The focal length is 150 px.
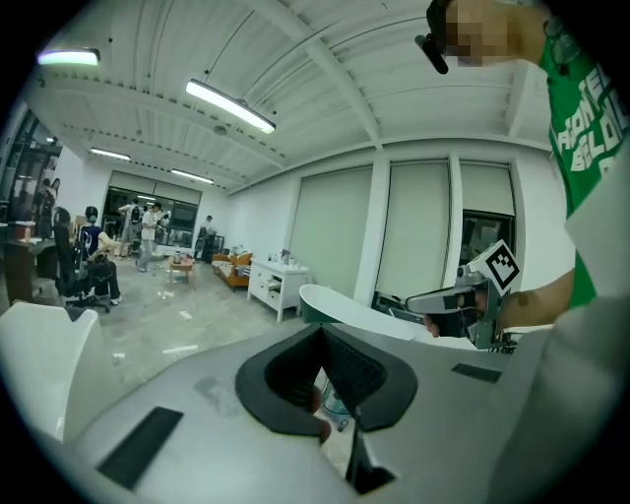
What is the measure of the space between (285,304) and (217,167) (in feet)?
12.891

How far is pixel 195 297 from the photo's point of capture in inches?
78.51

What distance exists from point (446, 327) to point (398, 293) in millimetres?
1724

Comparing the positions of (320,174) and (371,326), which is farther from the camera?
(320,174)

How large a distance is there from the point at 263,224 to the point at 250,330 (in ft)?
7.688

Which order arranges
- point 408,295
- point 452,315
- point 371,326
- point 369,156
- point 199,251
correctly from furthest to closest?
point 199,251 → point 369,156 → point 408,295 → point 371,326 → point 452,315

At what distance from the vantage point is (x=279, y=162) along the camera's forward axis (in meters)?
2.620

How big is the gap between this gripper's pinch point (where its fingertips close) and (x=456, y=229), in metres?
1.816

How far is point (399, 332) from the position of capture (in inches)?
46.18

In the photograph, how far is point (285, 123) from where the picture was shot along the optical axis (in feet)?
5.780

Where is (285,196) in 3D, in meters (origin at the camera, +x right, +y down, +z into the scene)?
(-0.665, -1.098, 2.896)

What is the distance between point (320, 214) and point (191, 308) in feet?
8.219

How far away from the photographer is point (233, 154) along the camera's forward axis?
263.6cm

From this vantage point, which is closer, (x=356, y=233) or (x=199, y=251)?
(x=356, y=233)

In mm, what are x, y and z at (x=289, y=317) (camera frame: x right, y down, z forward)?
(-450, 1054, 2194)

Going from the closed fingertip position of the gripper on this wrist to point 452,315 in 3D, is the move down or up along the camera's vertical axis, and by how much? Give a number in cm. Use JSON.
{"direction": "down", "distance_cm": 4.8}

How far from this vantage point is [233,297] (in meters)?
2.431

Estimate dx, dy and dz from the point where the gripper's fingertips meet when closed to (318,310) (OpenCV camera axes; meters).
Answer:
(-0.010, 0.491, 1.178)

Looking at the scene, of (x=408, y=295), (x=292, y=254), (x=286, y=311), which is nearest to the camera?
(x=408, y=295)

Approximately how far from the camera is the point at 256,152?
223.9 cm

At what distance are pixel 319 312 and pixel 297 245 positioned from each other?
66.05 inches

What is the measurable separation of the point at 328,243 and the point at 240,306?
175.3 centimetres

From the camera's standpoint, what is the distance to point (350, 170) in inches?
88.78

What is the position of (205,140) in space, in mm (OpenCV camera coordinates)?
(-2186, -2126, 2062)

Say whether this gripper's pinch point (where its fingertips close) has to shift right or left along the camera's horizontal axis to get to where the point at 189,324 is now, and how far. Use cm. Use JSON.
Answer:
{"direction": "left", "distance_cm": 153.7}

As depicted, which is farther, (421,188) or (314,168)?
(314,168)

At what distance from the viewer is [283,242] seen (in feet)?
9.165
